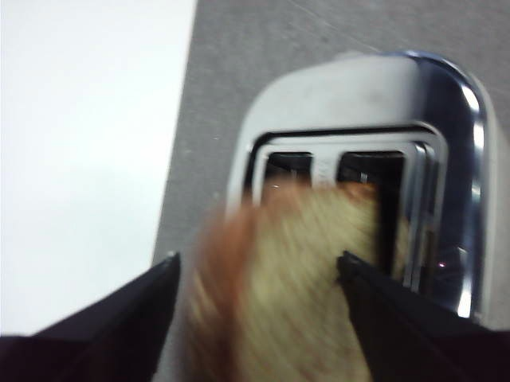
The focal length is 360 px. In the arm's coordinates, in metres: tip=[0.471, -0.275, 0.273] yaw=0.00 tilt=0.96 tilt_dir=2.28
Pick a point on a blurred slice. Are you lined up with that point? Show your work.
Blurred slice: pixel (279, 287)
Where the gripper would land if it went straight down: (320, 271)
Offset right in the image ≈ -0.013 m
Offset up in the image ≈ -0.007 m
Image right, in the arm's axes = (cos(yaw), sin(yaw)) = (cos(0.00), sin(0.00)) = (1.000, 0.000)
Image up, in the arm's axes = (-sin(yaw), cos(yaw)) = (0.000, 1.000)
Move = offset right · image right + offset up · image up = -0.013 · (1.000, 0.000) + (-0.007) · (0.000, 1.000) = (-0.013, -0.007) m
New position = tip + move = (0.471, -0.275) + (-0.013, -0.007) = (0.458, -0.282) m
Length of the move = √((-0.013)² + (-0.007)²) = 0.015 m
Lined up (within 0.02 m)? 0.015 < 0.02, so yes
